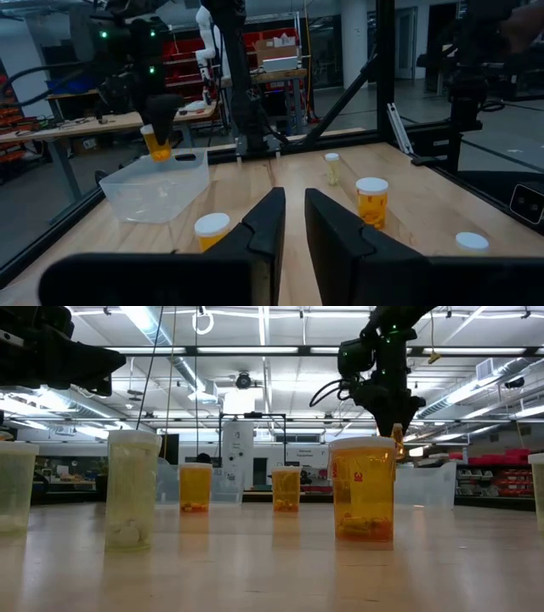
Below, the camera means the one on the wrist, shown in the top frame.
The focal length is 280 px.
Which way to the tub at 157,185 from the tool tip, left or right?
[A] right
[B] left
B

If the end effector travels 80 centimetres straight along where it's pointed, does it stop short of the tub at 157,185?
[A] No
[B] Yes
A

